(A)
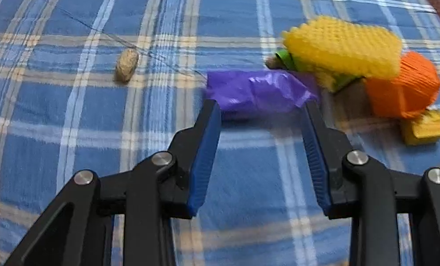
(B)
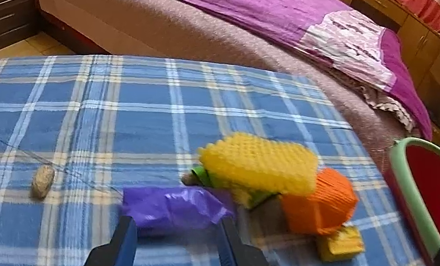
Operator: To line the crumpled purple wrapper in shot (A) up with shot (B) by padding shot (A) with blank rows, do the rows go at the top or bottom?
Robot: top
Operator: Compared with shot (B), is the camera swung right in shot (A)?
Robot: no
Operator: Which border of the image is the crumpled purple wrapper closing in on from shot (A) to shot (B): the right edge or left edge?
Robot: left edge
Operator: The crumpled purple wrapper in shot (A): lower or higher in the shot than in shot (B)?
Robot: higher
